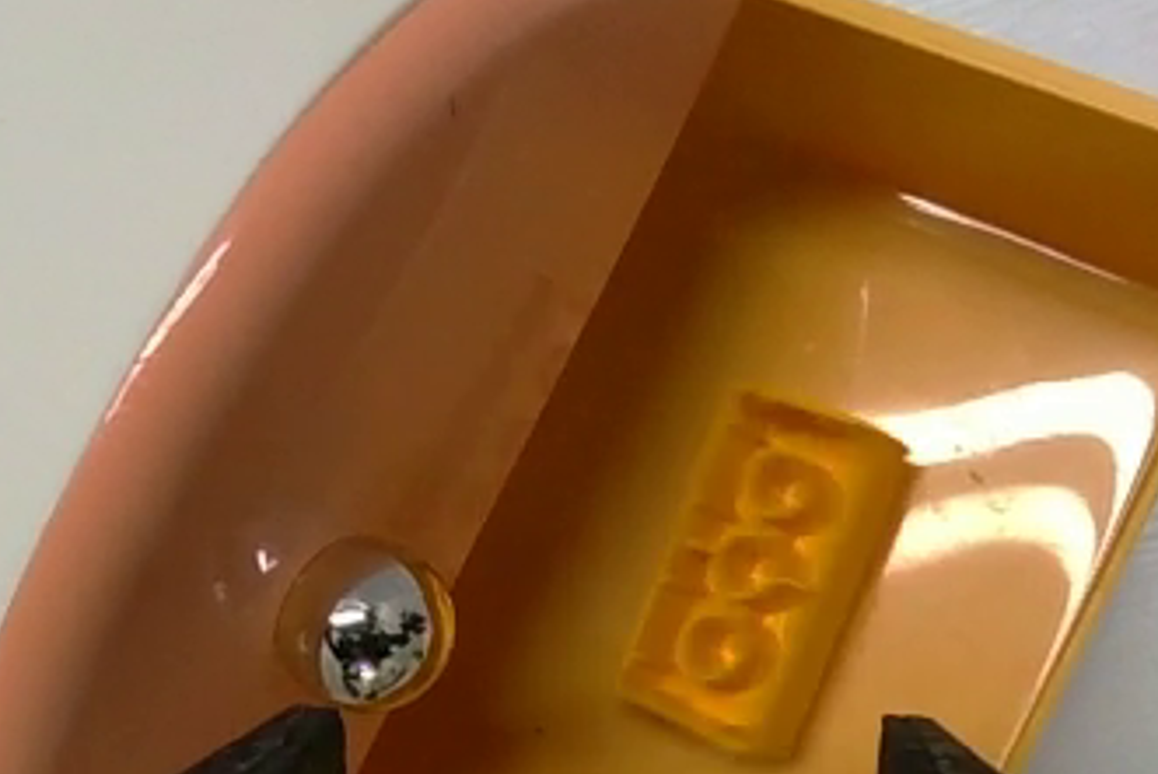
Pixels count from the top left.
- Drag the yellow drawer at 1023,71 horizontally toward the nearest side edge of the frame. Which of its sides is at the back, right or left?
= left
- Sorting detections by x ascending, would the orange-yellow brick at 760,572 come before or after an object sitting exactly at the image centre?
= after
